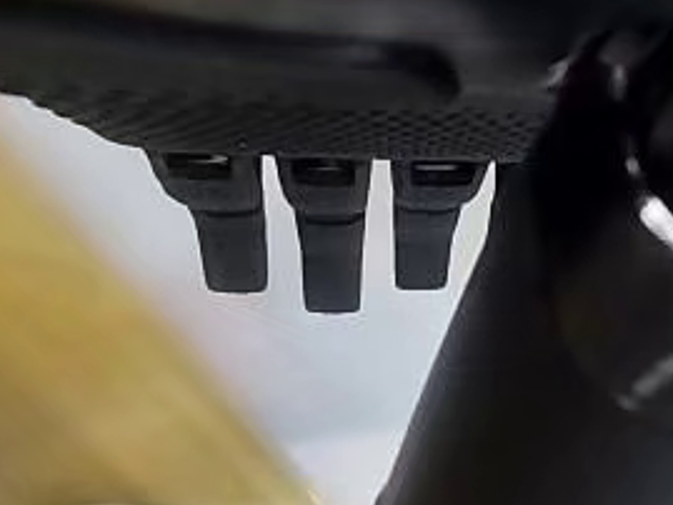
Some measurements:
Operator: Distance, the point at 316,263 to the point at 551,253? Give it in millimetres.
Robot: 124 millimeters
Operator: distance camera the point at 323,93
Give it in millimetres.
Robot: 63 millimeters
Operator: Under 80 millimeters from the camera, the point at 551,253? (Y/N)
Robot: Y
